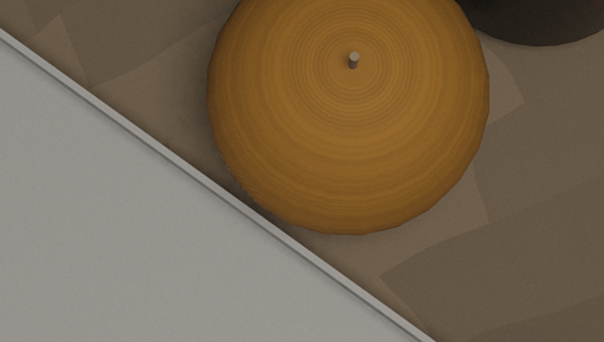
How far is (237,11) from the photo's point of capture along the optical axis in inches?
14.80

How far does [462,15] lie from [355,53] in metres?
0.049

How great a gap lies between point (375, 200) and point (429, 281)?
67 millimetres

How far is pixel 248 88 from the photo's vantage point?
0.360 m

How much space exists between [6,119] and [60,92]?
0.064ft

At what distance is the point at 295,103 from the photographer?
35.3 cm

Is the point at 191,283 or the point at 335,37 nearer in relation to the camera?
the point at 335,37

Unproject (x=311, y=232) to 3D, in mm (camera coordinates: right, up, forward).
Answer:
(3, -20, 423)

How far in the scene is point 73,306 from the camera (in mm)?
416

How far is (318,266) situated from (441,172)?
2.33 inches

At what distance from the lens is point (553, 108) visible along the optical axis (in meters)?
0.429

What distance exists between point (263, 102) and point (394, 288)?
9.4 centimetres

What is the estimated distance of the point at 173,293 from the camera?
41.7cm

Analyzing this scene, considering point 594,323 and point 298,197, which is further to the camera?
point 594,323

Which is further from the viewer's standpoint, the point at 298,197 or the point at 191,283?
the point at 191,283

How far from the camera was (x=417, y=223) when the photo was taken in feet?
1.389

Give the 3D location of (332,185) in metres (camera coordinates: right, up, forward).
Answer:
(0.008, -0.004, 0.359)

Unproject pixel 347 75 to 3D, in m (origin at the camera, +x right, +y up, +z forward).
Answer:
(0.012, 0.026, 0.351)

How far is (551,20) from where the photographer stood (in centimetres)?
39.3

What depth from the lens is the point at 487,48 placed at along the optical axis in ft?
1.417

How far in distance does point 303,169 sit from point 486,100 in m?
0.060
